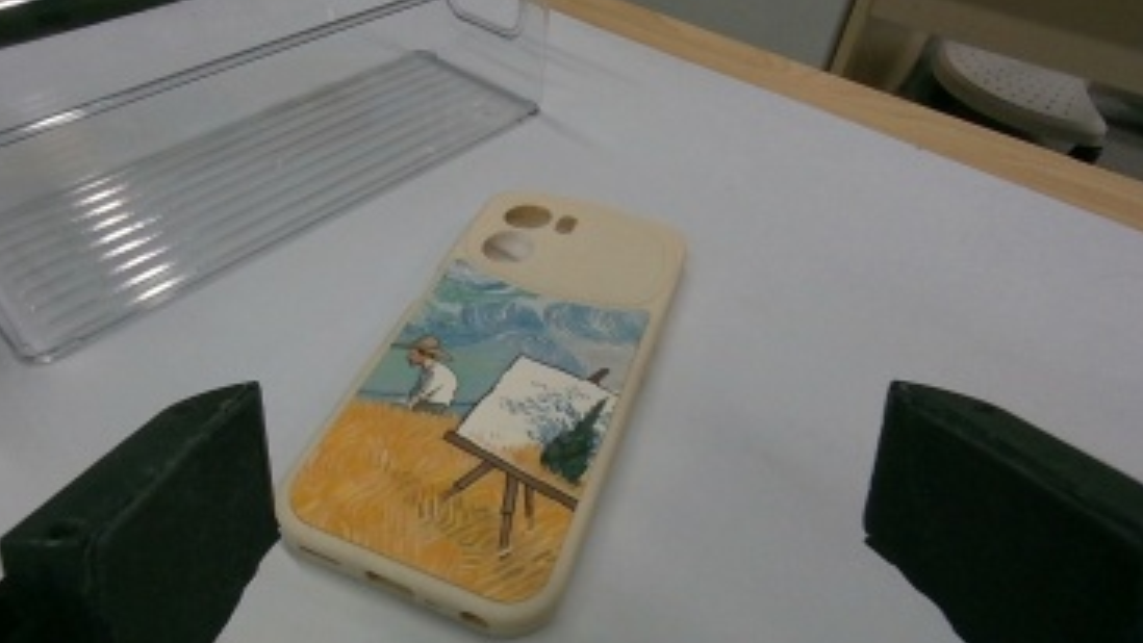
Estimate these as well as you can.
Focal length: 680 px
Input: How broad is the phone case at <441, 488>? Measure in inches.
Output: 3.1 inches.
